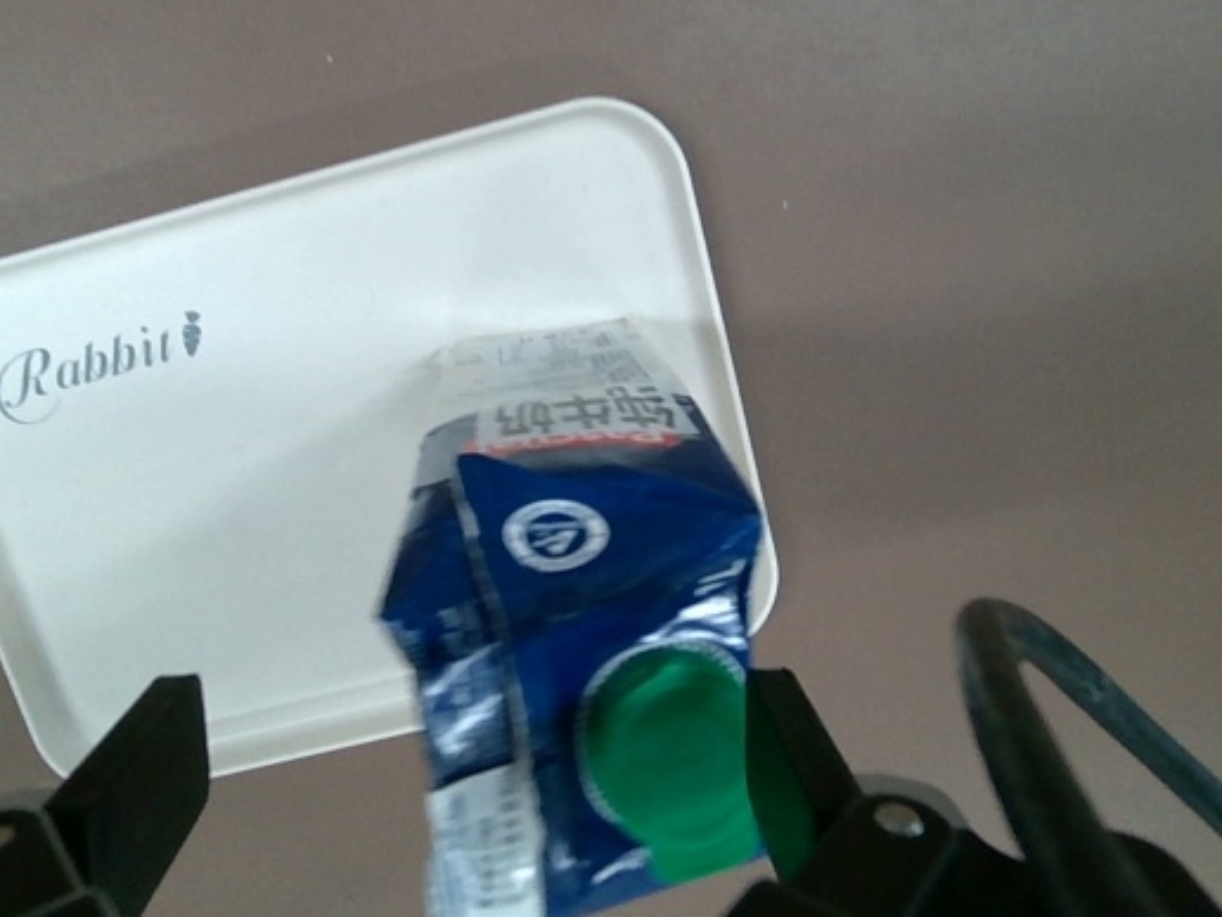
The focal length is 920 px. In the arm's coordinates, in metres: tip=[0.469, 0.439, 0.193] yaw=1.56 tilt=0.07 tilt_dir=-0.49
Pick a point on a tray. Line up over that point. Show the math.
Tray: at (271, 467)
Where the gripper would land: (476, 685)
Error right in the image ≈ -0.096 m
Error up in the image ≈ -0.017 m, ignoring height (the point only appears above the landing spot because of the viewpoint)
Image right, in the arm's axes = (cos(yaw), sin(yaw)) = (cos(1.56), sin(1.56)) = (0.011, 1.000)
Image up, in the arm's axes = (-sin(yaw), cos(yaw)) = (-1.000, 0.011)
Move = error right · image right + error up · image up = -0.096 · (0.011, 1.000) + (-0.017) · (-1.000, 0.011) = (0.016, -0.096) m
New position = tip + move = (0.469, 0.439) + (0.016, -0.096) = (0.485, 0.343) m
Length of the move = √(0.016² + (-0.096)²) = 0.097 m
Lined up before the move (within 0.02 m)? 0.097 ≥ 0.02, so no
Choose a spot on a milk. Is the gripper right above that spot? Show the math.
Milk: at (564, 655)
Where the gripper would land: (476, 685)
Error right in the image ≈ 0.016 m
Error up in the image ≈ 0.009 m
Image right, in the arm's axes = (cos(yaw), sin(yaw)) = (cos(1.56), sin(1.56)) = (0.011, 1.000)
Image up, in the arm's axes = (-sin(yaw), cos(yaw)) = (-1.000, 0.011)
Move = error right · image right + error up · image up = 0.016 · (0.011, 1.000) + 0.009 · (-1.000, 0.011) = (-0.009, 0.016) m
New position = tip + move = (0.469, 0.439) + (-0.009, 0.016) = (0.460, 0.455) m
Length of the move = √((-0.009)² + 0.016²) = 0.018 m
Lined up (within 0.02 m)? 0.018 < 0.02, so yes
